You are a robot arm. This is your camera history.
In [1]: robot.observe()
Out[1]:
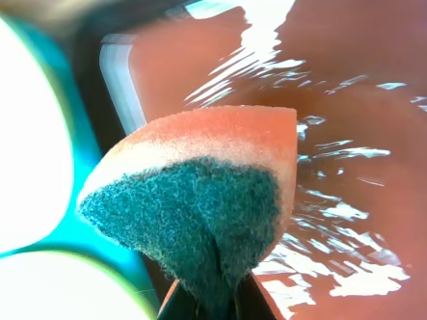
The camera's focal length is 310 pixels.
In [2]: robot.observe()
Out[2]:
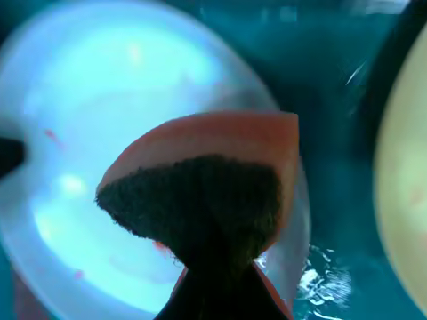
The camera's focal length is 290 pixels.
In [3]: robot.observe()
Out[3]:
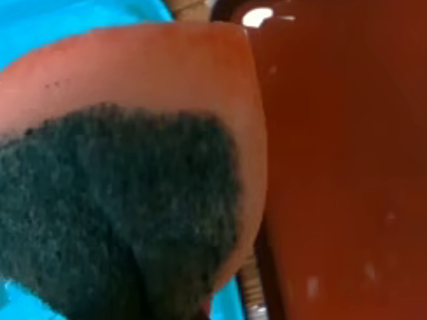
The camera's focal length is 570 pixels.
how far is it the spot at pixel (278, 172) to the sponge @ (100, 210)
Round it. Roughly 11 inches.
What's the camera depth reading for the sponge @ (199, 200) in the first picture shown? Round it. Roughly 3 inches.
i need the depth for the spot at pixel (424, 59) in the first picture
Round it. Roughly 6 inches.
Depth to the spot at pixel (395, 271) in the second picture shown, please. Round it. Roughly 5 inches.
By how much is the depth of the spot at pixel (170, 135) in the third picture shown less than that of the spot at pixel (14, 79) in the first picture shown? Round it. 4 inches.
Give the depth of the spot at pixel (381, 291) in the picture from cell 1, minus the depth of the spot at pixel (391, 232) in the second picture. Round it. 3 inches.
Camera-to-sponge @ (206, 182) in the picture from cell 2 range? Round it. Roughly 3 inches.
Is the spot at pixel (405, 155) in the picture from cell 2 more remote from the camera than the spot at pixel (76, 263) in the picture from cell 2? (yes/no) No.
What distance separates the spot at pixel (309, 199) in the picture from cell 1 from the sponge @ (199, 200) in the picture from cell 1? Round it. Roughly 5 inches.
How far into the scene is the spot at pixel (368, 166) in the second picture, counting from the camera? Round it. Roughly 5 inches.
